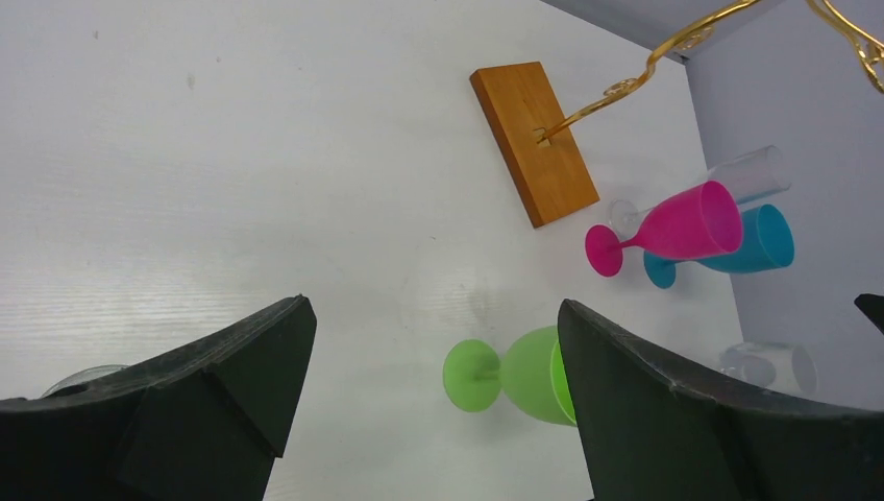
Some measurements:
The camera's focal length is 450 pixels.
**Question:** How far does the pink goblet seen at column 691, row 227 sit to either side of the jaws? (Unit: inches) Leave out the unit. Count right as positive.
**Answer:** 10.5

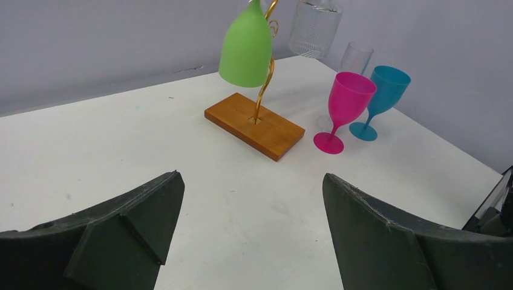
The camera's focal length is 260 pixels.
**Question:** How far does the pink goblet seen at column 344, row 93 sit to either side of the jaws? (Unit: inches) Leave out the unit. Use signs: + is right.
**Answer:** 6.4

